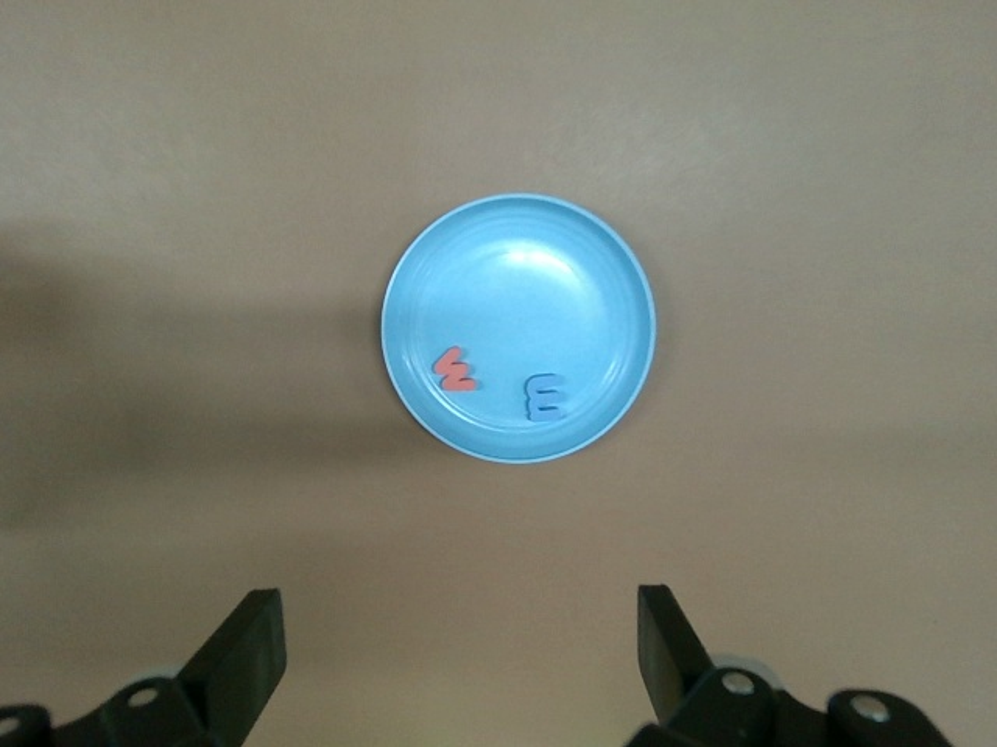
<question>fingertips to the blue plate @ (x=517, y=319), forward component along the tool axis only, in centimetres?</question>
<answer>Approximately 29.7 cm.</answer>
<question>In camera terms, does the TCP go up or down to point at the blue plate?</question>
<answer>Shift up.</answer>
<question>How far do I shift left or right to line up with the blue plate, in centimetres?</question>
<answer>It comes to 2.6 cm to the right.</answer>
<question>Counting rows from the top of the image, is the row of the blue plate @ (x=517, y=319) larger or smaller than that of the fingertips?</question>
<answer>The row number is smaller for the blue plate @ (x=517, y=319).</answer>
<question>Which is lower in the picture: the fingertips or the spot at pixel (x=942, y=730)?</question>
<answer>The spot at pixel (x=942, y=730) is lower in the picture.</answer>
